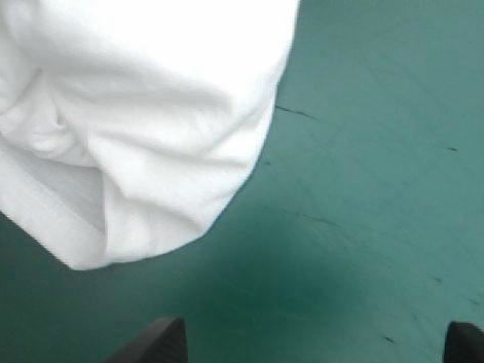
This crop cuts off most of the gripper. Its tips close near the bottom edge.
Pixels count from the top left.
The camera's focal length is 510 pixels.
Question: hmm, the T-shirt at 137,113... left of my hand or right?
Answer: left

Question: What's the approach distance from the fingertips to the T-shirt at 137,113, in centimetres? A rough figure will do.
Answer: 7 cm

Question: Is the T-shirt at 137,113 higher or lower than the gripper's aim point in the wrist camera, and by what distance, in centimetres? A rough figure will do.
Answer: up by 5 cm

